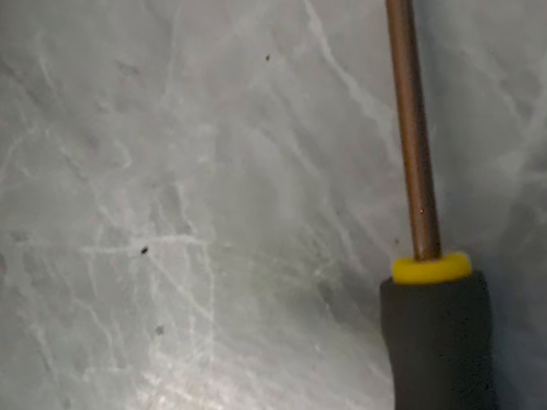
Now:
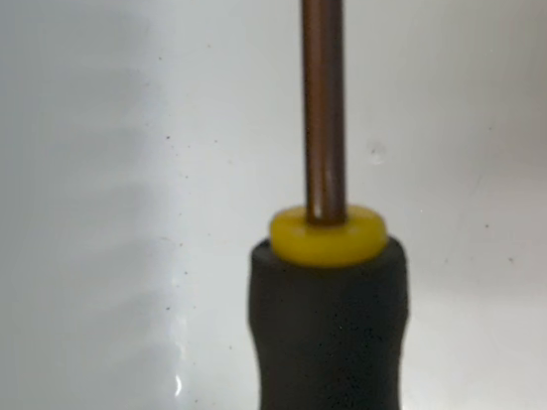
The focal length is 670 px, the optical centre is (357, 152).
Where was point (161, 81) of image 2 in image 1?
out of view
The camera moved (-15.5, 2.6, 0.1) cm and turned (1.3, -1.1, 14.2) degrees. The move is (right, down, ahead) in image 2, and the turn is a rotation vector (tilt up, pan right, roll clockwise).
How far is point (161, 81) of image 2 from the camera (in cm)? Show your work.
In image 1: out of view, so can't triangulate
Estimated depth ≈ 19.3 cm
